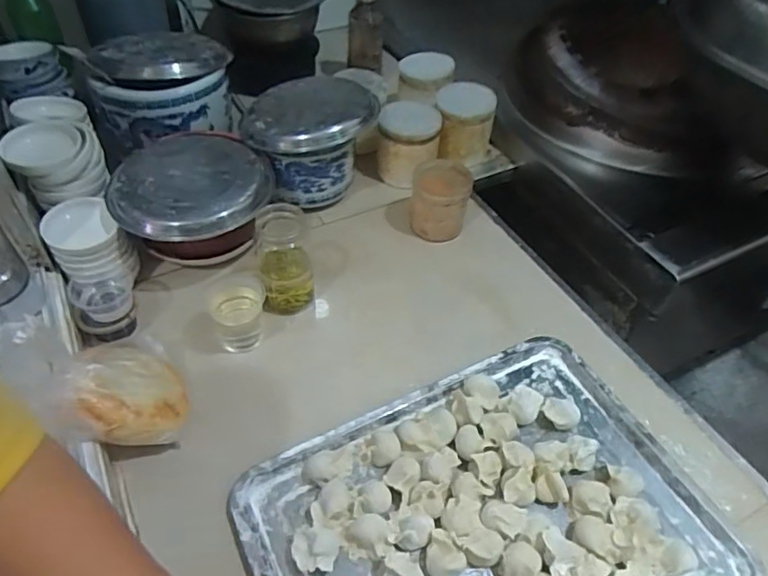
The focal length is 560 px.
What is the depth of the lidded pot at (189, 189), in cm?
75.4
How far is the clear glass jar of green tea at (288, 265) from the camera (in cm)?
70.7
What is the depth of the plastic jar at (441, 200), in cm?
83.7
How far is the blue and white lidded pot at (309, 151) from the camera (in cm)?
85.5
